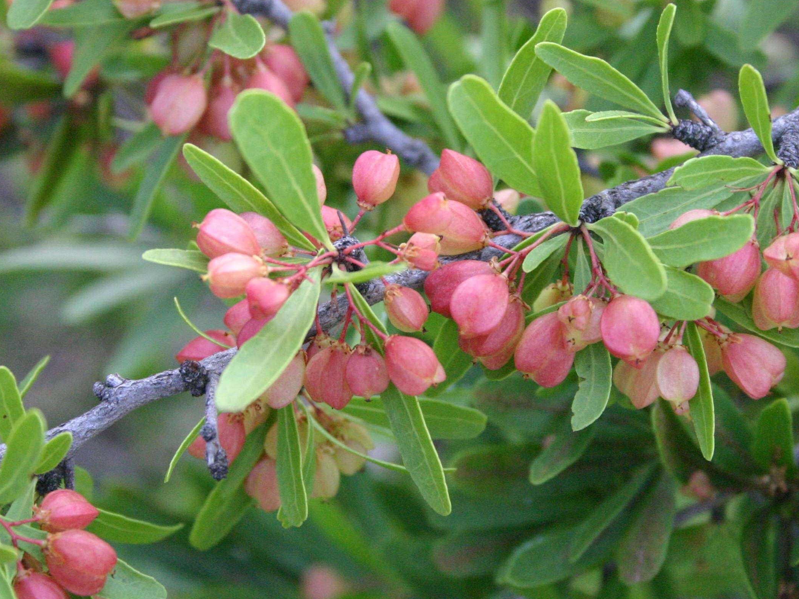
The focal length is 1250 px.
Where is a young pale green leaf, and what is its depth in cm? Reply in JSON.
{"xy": [279, 157], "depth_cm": 19.5}
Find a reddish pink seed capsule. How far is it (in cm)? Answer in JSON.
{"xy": [79, 561], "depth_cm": 22.1}
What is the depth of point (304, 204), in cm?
20.1
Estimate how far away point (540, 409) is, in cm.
28.4
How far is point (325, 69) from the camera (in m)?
0.300
